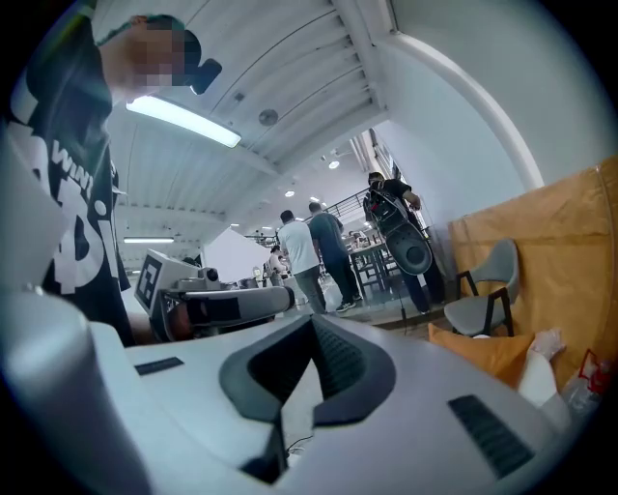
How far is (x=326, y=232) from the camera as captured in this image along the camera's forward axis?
6.744ft

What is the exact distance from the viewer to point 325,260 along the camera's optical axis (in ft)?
6.695

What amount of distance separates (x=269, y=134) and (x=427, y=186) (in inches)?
89.51

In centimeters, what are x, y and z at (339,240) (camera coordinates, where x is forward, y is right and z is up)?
(211.4, 42.3, 3.3)

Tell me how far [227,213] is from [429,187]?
12.739ft

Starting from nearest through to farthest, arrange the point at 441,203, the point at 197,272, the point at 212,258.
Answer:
the point at 197,272 < the point at 441,203 < the point at 212,258

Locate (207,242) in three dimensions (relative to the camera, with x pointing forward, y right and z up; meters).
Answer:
(3.804, -3.090, 0.007)

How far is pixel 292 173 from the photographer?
92.40 inches

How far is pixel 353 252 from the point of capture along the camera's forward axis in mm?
2487

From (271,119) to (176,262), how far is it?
1635 millimetres

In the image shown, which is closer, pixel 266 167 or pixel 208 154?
pixel 208 154

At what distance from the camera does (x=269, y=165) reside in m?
2.186

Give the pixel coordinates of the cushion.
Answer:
(482,353)

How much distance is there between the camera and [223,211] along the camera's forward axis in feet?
10.328

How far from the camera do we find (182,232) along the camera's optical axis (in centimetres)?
316.0

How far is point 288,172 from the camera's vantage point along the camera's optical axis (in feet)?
7.491

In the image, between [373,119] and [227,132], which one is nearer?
[227,132]

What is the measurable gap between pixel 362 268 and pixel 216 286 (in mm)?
2584
